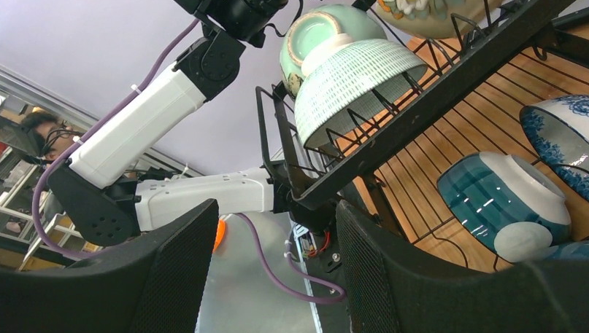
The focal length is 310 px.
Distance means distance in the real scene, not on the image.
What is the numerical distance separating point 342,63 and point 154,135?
0.279 meters

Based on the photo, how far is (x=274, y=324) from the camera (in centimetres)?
55.0

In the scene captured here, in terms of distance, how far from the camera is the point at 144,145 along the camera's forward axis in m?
0.395

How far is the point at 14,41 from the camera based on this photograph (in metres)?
0.588

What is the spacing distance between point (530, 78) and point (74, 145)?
1.978ft

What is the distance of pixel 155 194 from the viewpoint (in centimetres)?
42.4

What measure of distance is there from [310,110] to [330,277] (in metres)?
0.359

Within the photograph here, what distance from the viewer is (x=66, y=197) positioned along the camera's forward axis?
374 mm

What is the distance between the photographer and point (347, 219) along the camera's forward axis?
120 mm

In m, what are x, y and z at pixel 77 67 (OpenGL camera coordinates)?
(-0.450, 0.205, -0.634)

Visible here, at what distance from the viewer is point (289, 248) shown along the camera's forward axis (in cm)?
61.7

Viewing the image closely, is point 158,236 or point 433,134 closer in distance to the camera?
point 158,236

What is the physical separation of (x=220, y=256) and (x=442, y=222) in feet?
1.960

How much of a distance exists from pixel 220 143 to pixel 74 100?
1.085 ft

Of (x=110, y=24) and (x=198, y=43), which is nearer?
(x=198, y=43)

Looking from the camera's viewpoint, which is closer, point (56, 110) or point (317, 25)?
point (317, 25)

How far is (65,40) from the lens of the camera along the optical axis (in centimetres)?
60.2

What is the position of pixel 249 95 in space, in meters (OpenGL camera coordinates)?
(-0.107, 0.169, -0.739)

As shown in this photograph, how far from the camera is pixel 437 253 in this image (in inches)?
15.03

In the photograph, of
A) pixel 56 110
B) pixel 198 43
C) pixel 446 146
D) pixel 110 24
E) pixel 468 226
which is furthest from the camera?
pixel 56 110

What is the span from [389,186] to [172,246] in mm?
435

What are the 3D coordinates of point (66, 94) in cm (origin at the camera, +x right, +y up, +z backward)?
(-49.1, 15.6, -66.1)

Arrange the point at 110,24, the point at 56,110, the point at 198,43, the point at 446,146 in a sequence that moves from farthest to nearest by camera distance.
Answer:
the point at 56,110
the point at 110,24
the point at 446,146
the point at 198,43
